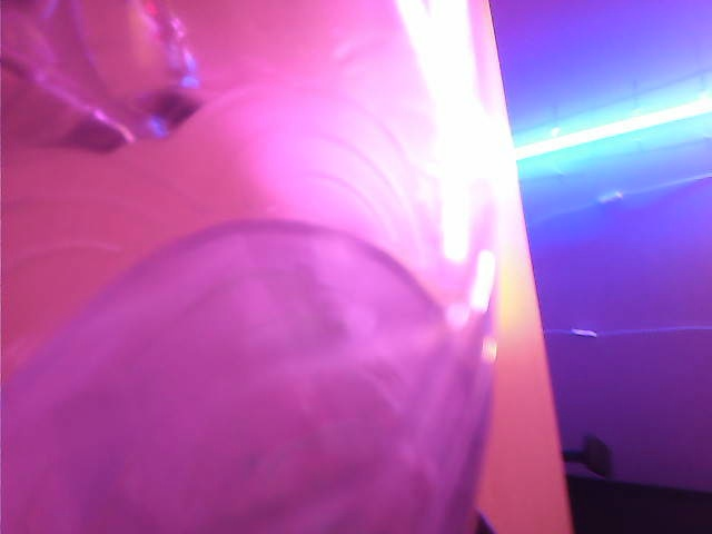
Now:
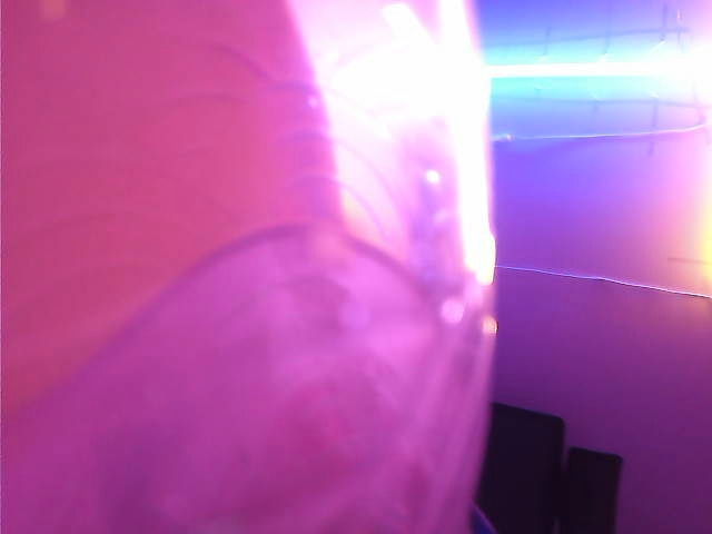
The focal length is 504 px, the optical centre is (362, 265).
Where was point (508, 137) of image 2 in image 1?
[619, 195]
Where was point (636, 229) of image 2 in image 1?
out of view
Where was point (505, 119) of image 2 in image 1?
[613, 178]
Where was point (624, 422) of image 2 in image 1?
out of view
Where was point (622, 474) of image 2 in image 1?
out of view
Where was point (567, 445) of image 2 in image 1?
out of view
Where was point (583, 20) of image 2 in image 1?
[669, 66]
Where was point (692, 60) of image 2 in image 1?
out of view
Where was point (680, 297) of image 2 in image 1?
out of view
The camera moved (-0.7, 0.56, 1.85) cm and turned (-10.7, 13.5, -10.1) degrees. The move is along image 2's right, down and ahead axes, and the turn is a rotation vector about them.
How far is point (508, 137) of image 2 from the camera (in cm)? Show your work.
Same point in image 1: (619, 195)
Lens distortion: small
Without the rotation = (619, 195) rotated by (10.7, -13.5, 10.1) degrees = (505, 141)
Shift in y = 141 - 137 = 4 px, too small to triangulate
Depth by eye ≈ 161.4 cm
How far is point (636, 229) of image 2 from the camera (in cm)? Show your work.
Same point in image 1: out of view, so can't triangulate
Depth by eye ≈ 153.7 cm
